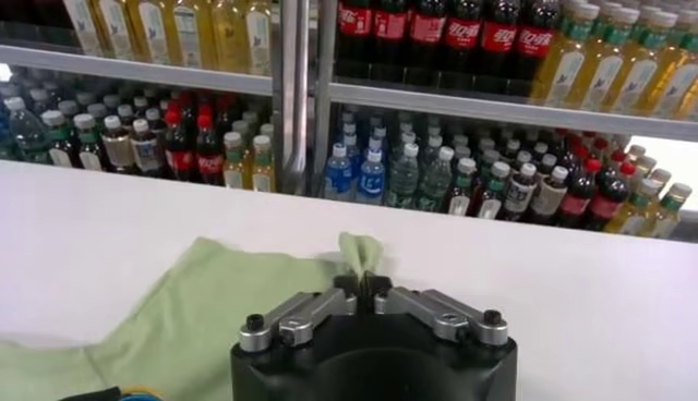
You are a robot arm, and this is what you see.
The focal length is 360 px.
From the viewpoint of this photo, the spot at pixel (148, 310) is 19.5 centimetres away.
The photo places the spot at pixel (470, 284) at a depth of 23.2 centimetres.
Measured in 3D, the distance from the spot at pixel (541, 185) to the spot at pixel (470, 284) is 71.7 centimetres.
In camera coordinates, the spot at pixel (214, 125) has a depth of 84.9 centimetres.
